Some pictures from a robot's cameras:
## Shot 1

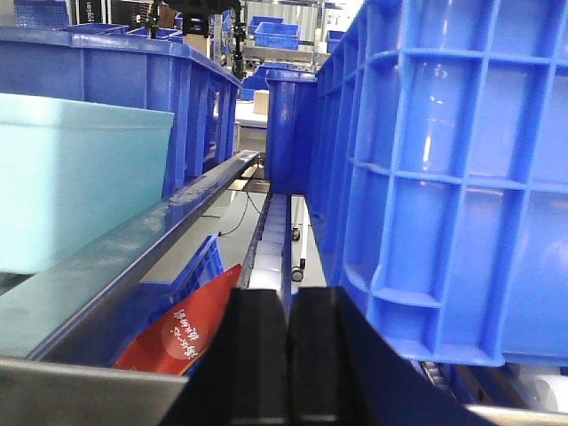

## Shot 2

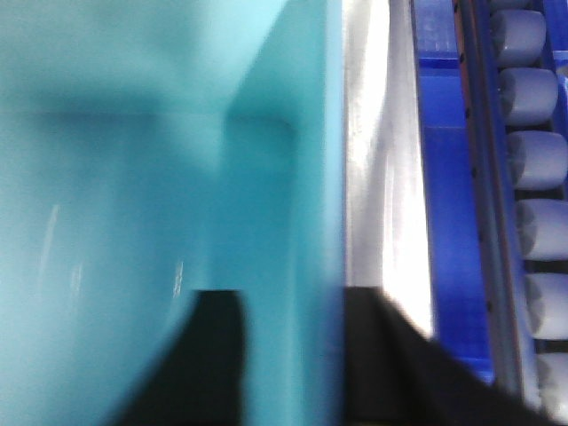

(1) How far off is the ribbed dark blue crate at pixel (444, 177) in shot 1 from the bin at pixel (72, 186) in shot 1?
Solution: Roughly 20.9 centimetres.
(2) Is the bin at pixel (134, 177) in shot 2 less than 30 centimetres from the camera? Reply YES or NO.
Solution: YES.
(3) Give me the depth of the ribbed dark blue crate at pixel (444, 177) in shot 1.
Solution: Roughly 18.7 centimetres.
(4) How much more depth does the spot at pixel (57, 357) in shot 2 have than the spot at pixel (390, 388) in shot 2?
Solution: Roughly 12.7 centimetres.
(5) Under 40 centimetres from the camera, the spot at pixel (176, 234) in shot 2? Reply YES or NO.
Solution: YES.
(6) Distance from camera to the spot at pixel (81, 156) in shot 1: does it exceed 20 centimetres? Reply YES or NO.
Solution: YES.
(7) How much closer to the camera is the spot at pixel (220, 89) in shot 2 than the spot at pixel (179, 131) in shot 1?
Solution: 26.9 centimetres.
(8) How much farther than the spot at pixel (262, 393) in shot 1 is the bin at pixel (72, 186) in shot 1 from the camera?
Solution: Roughly 19.1 centimetres.
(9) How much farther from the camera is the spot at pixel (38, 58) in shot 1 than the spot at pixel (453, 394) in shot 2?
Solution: 37.9 centimetres.
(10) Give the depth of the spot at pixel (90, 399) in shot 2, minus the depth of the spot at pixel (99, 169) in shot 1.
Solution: -8.7 centimetres.
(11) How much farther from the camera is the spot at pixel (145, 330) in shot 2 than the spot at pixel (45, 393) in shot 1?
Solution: 4.4 centimetres.
